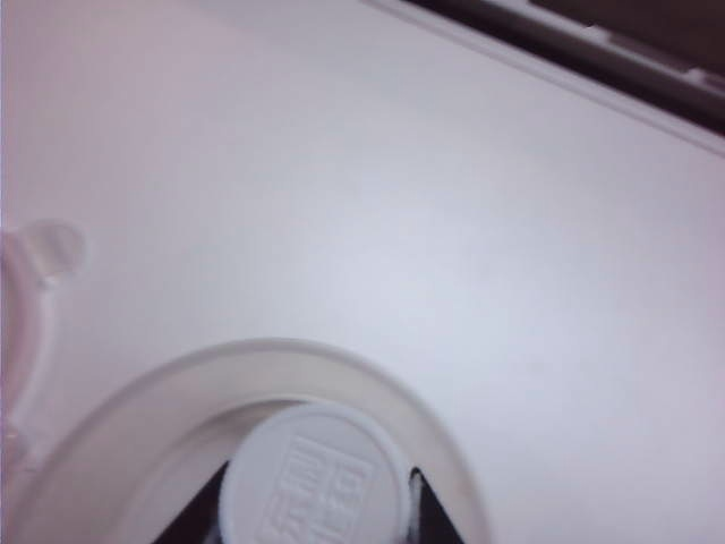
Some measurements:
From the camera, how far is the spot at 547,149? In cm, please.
32.1
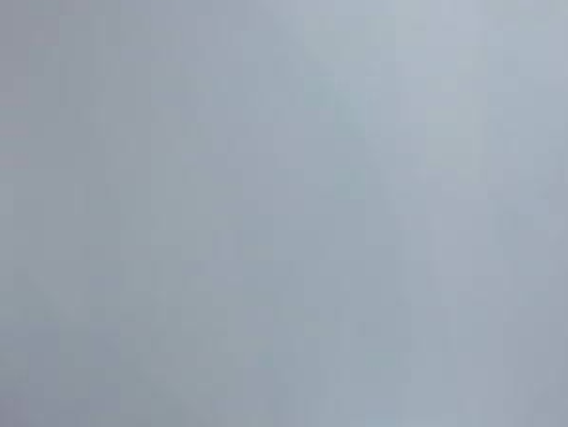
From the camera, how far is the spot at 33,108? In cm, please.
16.6
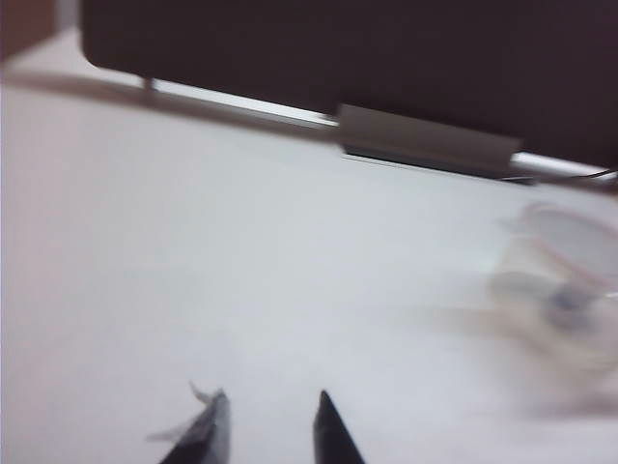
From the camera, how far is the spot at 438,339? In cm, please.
36.3
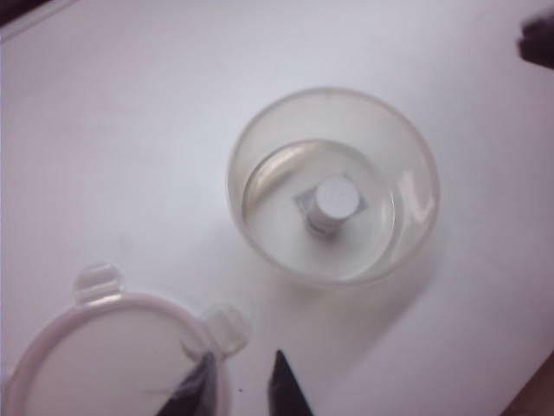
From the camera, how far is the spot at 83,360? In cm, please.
29.9
